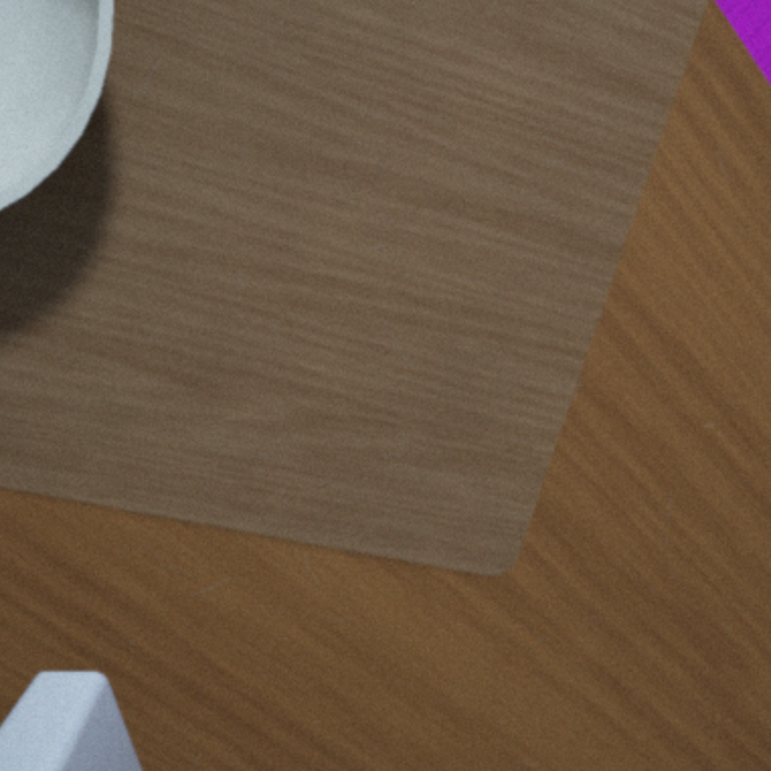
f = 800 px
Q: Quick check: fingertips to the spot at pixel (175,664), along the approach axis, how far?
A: 0.126 metres
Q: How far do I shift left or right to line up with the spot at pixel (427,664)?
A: left: 0.020 metres
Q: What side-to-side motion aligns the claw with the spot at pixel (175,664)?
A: left: 0.110 metres
